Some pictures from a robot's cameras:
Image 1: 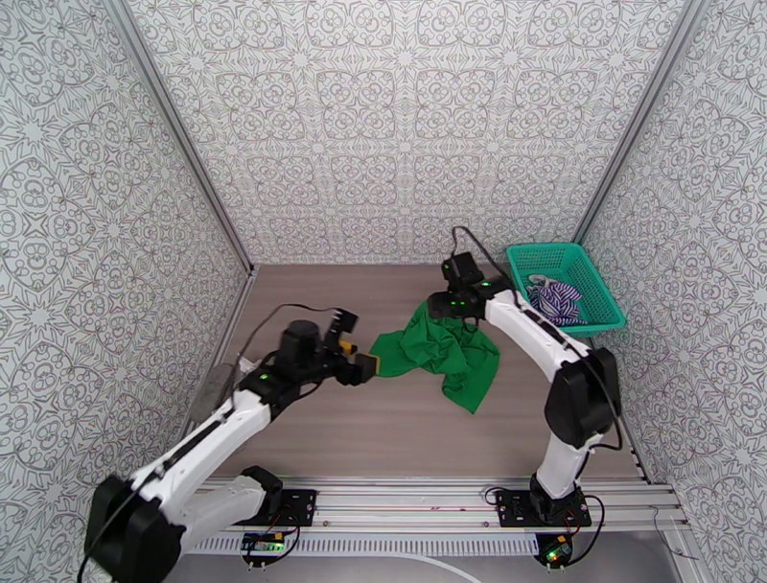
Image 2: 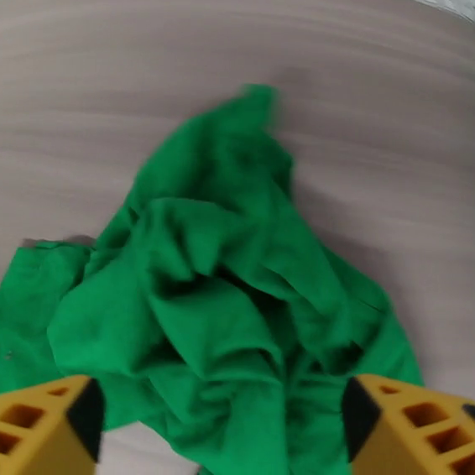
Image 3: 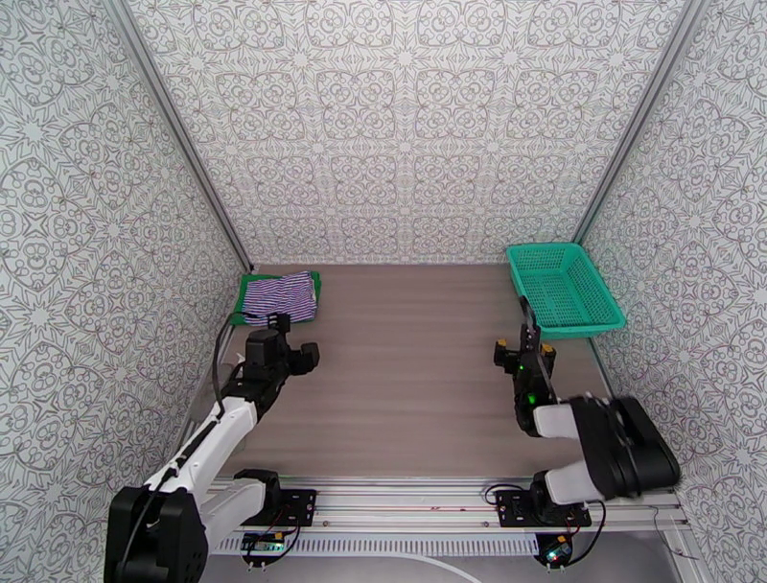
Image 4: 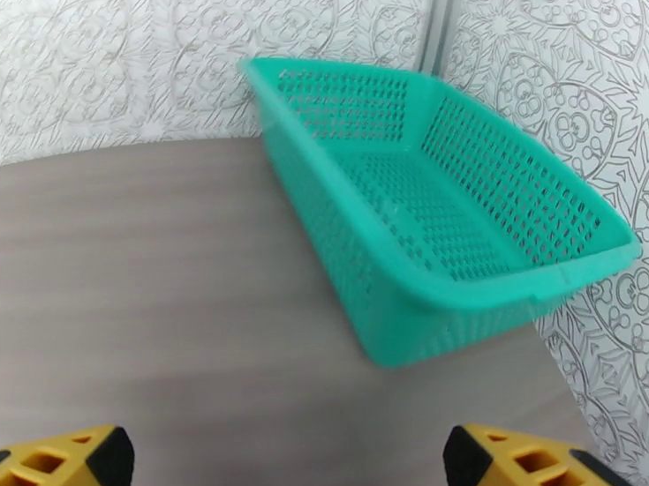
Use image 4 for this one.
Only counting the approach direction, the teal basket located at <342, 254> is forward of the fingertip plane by 5 inches.
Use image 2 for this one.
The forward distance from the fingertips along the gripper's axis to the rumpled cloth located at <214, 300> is 4 inches.
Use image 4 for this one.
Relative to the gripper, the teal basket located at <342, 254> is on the right.
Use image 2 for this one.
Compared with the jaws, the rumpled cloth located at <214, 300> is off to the left.
